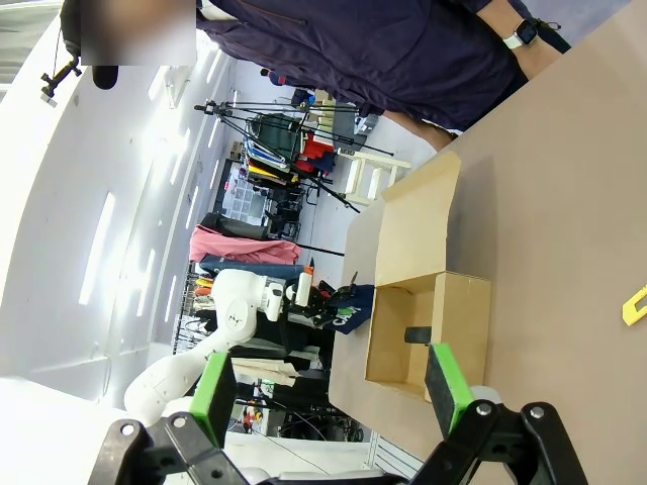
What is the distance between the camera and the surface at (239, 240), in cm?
224.3cm or so.
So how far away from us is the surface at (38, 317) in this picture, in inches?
That's 81.1in.
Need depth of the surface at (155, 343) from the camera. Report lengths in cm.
That's 558.9cm.
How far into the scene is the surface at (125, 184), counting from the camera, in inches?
Roughly 139.7in.
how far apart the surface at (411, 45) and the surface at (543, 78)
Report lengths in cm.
Best guess: 22.5cm.
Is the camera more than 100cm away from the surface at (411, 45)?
No
